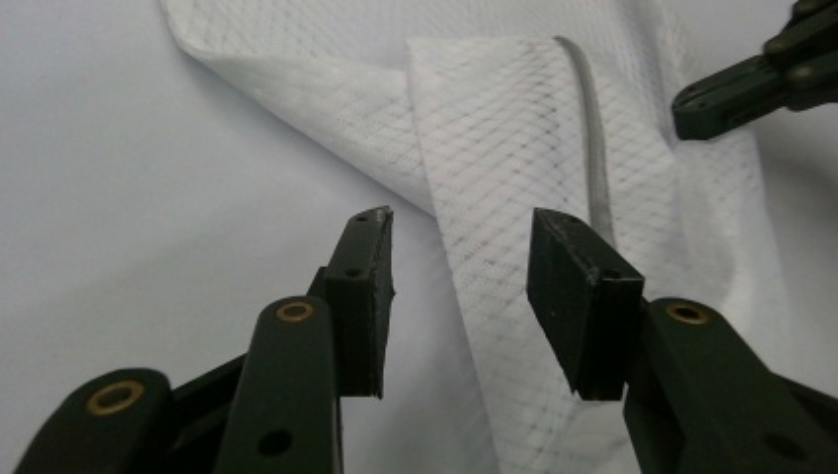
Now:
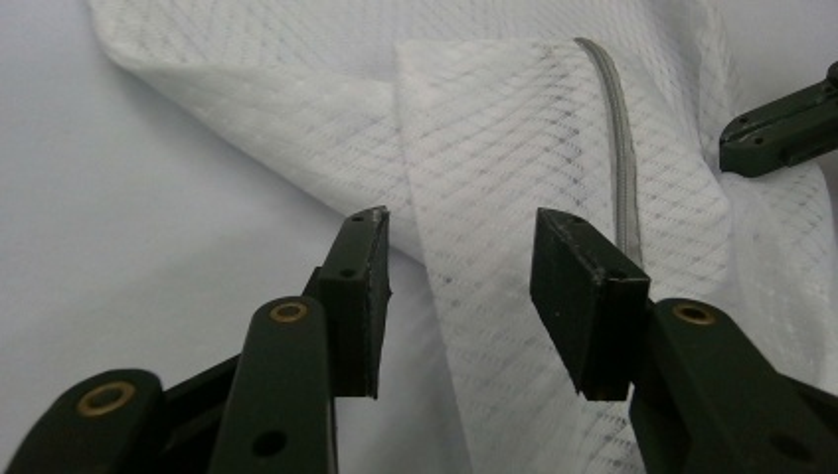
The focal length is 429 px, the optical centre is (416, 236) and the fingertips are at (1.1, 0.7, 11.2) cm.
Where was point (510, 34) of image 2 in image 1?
[501, 33]
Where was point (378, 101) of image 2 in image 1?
[395, 85]
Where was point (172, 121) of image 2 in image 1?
[232, 100]
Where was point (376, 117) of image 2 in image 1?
[394, 98]
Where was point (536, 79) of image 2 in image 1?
[522, 69]
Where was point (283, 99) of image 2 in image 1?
[323, 82]
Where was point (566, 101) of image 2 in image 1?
[546, 86]
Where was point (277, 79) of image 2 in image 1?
[318, 67]
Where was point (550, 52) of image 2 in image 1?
[533, 47]
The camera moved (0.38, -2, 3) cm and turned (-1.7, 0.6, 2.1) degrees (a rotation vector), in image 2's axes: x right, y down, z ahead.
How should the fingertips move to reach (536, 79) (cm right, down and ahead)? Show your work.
Same point in image 1: (522, 69)
Lens distortion: too large to triangulate
Depth by eye: about 16.8 cm
Right of the camera = (x - centre x) * depth / focal length = (536 - 416) * 16.8 / 429 = 4.7 cm
Down from the camera = (y - centre y) * depth / focal length = (79 - 236) * 16.8 / 429 = -6.1 cm
Offset = (right, down, depth) - fingertips = (4.7, -6.1, 16.8) - (1.1, 0.7, 11.2) = (3.6, -6.8, 5.6) cm
Between the fingers? no
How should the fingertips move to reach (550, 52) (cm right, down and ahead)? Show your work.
Same point in image 1: (533, 47)
Lens distortion: too large to triangulate
Depth by eye: about 17.5 cm
Right of the camera = (x - centre x) * depth / focal length = (550 - 416) * 17.5 / 429 = 5.5 cm
Down from the camera = (y - centre y) * depth / focal length = (52 - 236) * 17.5 / 429 = -7.5 cm
Offset = (right, down, depth) - fingertips = (5.5, -7.5, 17.5) - (1.1, 0.7, 11.2) = (4.4, -8.2, 6.3) cm
Between the fingers? no
